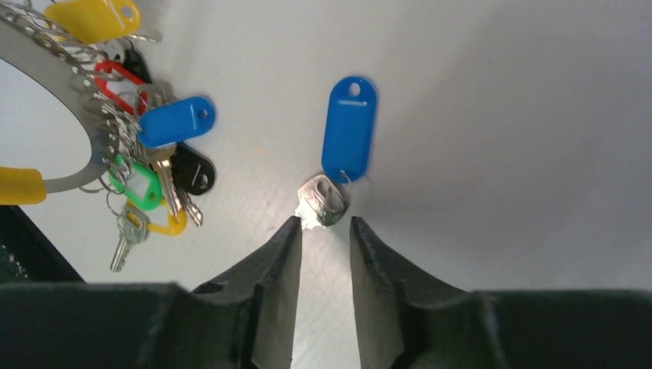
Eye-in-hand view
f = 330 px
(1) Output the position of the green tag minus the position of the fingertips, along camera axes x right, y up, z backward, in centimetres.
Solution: (-11.2, 1.3, -5.2)
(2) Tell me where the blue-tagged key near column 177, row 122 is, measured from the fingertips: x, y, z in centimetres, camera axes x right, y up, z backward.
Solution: (-8.2, 5.1, -3.2)
